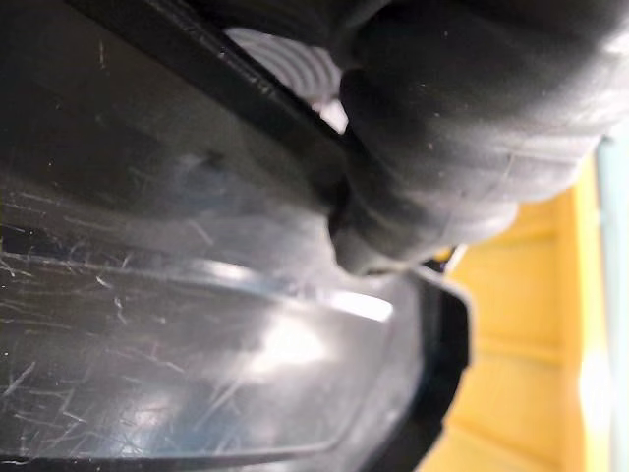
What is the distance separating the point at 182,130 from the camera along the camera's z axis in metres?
0.098

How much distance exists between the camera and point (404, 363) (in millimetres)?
197

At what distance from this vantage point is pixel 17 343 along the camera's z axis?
0.301ft

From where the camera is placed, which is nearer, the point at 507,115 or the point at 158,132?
the point at 507,115

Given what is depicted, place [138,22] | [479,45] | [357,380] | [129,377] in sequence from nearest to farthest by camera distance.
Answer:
[479,45] < [138,22] < [129,377] < [357,380]

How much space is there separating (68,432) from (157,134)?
108 millimetres

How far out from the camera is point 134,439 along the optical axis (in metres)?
0.114

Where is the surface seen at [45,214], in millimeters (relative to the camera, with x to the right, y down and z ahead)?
(-86, -10, 92)

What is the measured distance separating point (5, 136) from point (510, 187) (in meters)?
0.136

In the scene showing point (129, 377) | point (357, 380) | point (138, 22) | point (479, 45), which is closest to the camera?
point (479, 45)

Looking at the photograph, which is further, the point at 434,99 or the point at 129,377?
the point at 129,377

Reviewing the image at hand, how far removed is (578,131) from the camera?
0.214 ft

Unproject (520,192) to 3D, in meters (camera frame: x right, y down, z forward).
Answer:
(0.050, -0.014, 0.076)

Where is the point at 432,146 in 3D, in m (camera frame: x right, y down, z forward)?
(0.026, -0.023, 0.069)

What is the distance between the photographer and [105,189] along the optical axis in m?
0.097

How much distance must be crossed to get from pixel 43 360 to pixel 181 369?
4.4cm

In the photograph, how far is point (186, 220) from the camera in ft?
0.360

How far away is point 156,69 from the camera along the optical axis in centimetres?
8.9

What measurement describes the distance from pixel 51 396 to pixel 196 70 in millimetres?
117

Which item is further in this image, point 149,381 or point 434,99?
point 149,381

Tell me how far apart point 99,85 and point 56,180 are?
3.2cm

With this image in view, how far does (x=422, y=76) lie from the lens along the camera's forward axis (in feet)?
0.205

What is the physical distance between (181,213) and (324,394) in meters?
0.121
